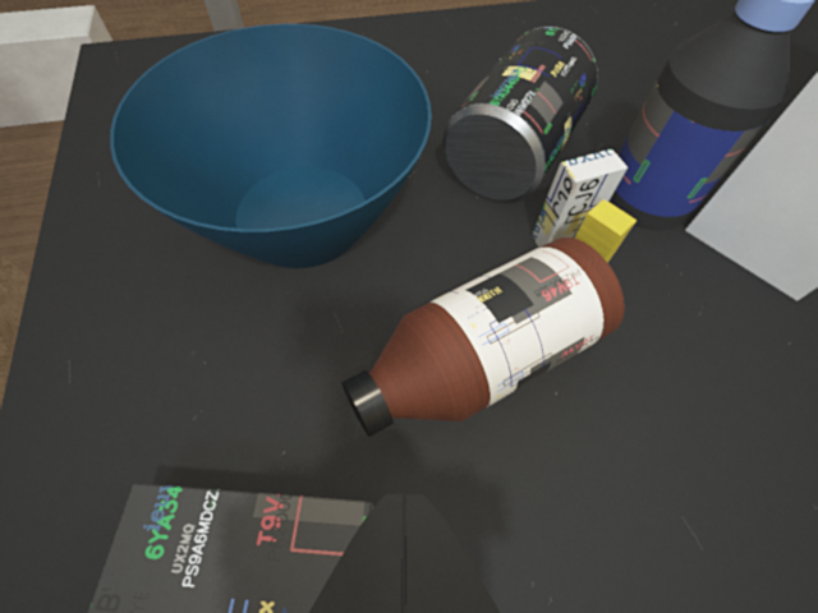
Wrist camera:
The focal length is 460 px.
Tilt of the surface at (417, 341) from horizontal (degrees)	35
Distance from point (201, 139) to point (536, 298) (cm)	23.3
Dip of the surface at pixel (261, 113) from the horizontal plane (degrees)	64
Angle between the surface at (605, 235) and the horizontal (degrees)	90
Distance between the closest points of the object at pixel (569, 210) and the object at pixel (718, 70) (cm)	3.3
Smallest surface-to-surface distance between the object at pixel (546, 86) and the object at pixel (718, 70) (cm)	3.5
